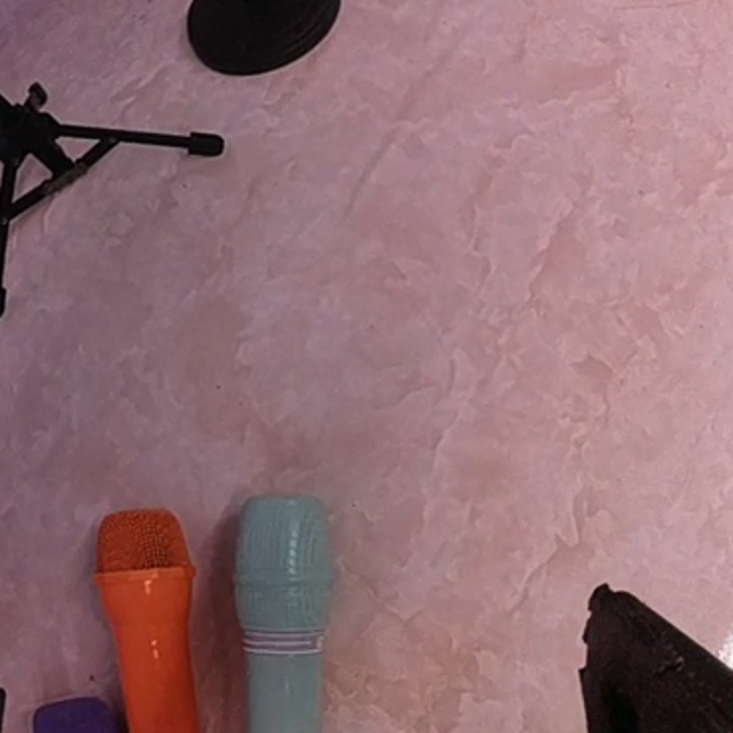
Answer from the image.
- If someone behind the camera can't find the mint-green plastic microphone seen at (285,567), should I say check to the left or right of the orange microphone seen at (144,555)?
- right
- Which of the orange microphone seen at (144,555) or the mint-green plastic microphone seen at (285,567) could be slid left, as the camera sees it, without getting any closer to the other?
- the orange microphone
